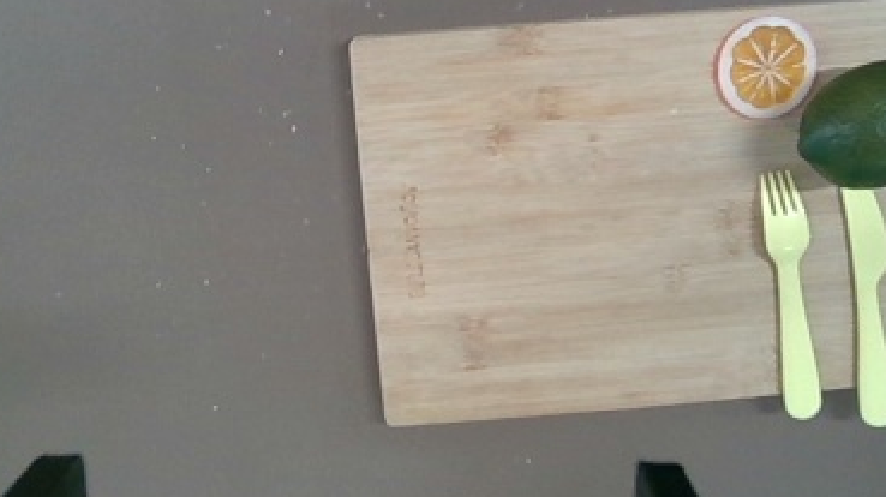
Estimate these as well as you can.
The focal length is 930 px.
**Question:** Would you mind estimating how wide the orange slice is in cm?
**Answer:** It measures about 5.6 centimetres.

